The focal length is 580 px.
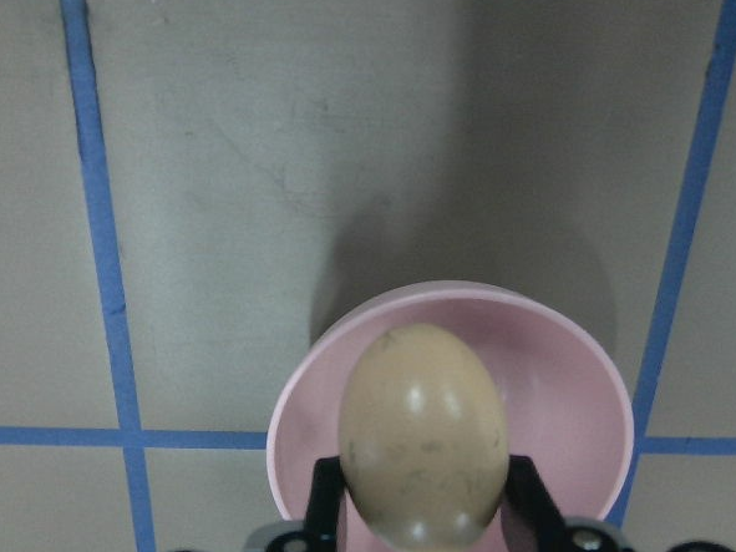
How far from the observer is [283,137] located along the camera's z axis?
0.22m

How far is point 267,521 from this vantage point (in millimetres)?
289

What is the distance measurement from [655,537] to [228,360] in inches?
9.36

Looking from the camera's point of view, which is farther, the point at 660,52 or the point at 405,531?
the point at 660,52

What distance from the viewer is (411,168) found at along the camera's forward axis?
0.23 meters

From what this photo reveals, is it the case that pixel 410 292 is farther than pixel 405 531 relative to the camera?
Yes

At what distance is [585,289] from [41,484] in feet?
0.89

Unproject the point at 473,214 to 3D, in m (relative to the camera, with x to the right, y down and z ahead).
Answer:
(0.043, -0.025, 0.236)

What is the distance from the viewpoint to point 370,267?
243 millimetres

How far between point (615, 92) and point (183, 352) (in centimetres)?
20.8

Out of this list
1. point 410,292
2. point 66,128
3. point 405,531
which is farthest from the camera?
point 66,128

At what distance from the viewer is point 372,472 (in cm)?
14.0

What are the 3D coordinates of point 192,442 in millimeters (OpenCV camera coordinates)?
(-83, 79, 272)

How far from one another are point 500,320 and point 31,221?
0.634 ft

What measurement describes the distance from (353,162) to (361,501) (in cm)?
13.2

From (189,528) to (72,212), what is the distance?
165 millimetres

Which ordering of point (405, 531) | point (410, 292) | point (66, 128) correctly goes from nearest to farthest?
point (405, 531) → point (410, 292) → point (66, 128)

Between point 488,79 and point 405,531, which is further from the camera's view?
point 488,79

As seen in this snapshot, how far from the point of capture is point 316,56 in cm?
21.4

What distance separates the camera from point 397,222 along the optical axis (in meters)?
0.24

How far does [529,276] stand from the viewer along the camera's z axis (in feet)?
0.81

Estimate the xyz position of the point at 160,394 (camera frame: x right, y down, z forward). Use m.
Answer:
(-0.094, 0.054, 0.263)

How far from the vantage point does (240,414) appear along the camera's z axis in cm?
26.7
